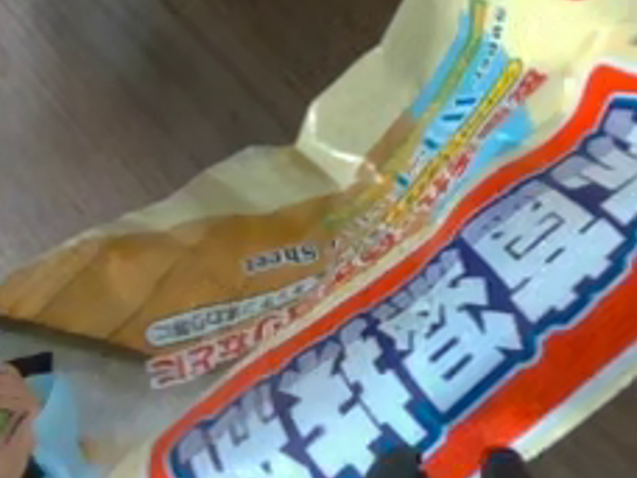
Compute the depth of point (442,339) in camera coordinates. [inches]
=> Roughly 4.8 inches.
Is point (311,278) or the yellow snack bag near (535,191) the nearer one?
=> The yellow snack bag near (535,191).
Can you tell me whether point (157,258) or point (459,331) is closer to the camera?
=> Point (459,331).
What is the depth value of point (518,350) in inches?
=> Roughly 4.6 inches.
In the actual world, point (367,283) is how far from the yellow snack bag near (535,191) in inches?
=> Roughly 1.2 inches.
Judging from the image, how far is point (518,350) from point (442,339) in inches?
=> Roughly 0.4 inches.
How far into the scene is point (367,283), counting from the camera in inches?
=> Roughly 5.5 inches.
